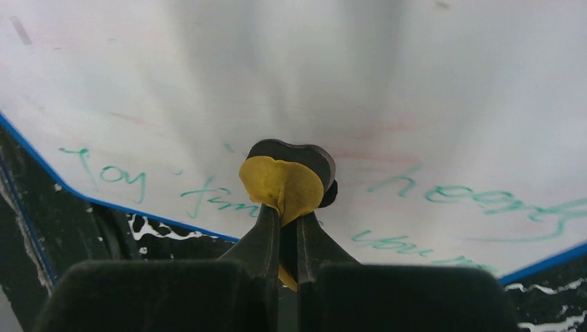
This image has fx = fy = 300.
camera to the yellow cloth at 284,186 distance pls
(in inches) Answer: It's 4.6 in away.
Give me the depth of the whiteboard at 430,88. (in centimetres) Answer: About 17.7 cm.
